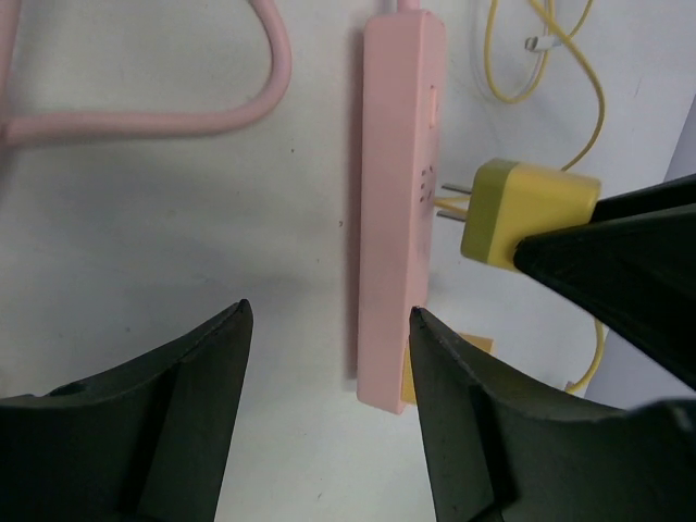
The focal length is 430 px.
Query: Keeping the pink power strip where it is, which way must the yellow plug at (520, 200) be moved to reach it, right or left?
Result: Left.
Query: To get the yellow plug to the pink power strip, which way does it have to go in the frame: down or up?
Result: Up.
